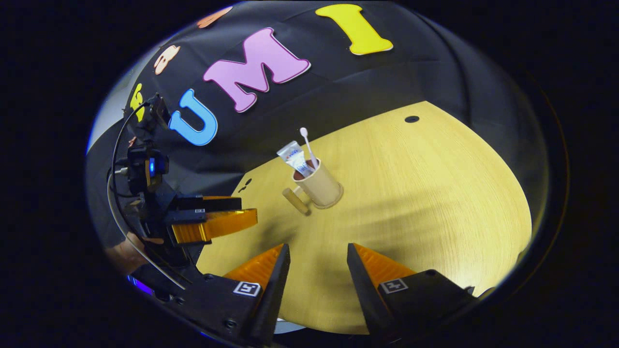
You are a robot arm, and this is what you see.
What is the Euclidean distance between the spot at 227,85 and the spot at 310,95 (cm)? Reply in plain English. A straight line from the spot at 227,85 to the spot at 310,95 would be 33.5 centimeters long.
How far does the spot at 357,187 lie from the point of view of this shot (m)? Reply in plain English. The distance from the camera to the spot at 357,187 is 0.349 meters.
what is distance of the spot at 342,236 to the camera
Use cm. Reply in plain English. Along the camera's viewing axis, the spot at 342,236 is 27.5 centimeters out.
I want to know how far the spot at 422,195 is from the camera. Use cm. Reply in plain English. The camera is separated from the spot at 422,195 by 22.9 centimeters.
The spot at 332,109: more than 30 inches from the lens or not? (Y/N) N
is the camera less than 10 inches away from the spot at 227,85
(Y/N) N
